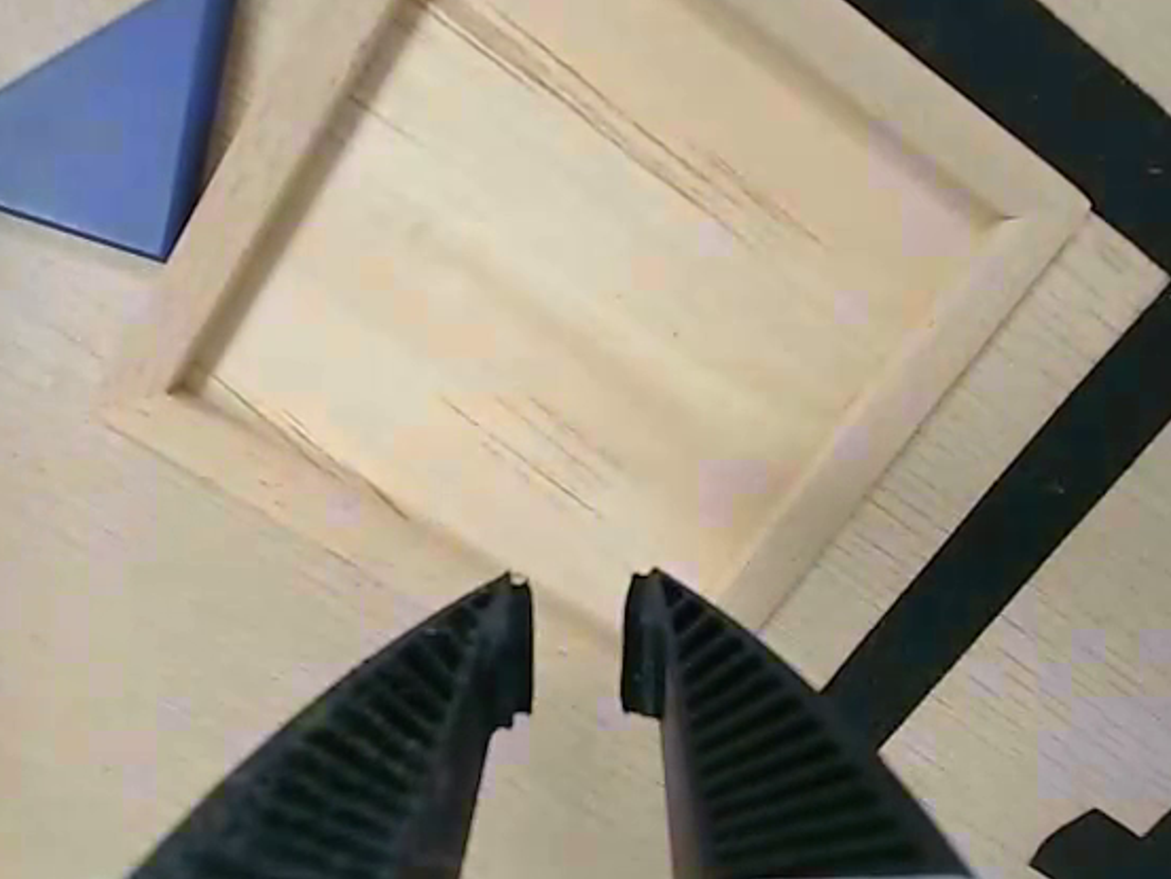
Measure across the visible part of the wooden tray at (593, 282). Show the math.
Actual span: about 12.4 cm
Opposite edges: (260, 102), (906, 440)
Span in pixels = sqrt((906 - 260)^2 + (440 - 102)^2) = 729 px
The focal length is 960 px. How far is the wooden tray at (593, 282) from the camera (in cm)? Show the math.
Depth = focal length * actual span / span in pixels = 960 * 12.4 / 729 = 16.3 cm
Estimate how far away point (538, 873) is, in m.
0.206
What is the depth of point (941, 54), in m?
0.158
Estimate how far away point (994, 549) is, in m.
0.184
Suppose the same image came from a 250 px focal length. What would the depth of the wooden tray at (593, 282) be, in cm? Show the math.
Depth = focal length * actual span / span in pixels = 250 * 12.4 / 729 = 4.3 cm
